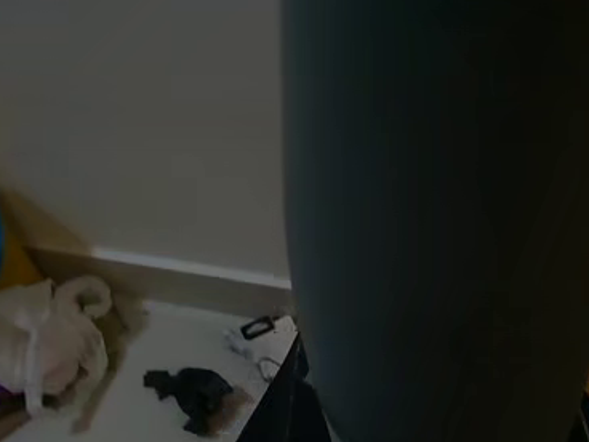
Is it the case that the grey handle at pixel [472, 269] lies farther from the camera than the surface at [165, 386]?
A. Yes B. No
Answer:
B
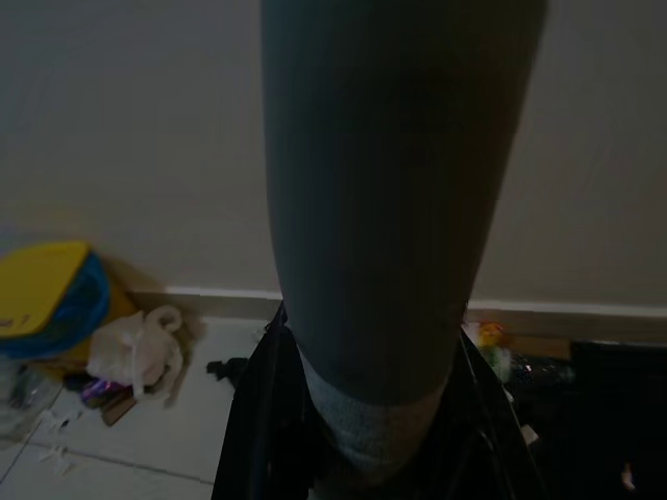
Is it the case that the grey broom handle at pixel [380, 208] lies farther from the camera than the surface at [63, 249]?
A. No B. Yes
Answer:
A
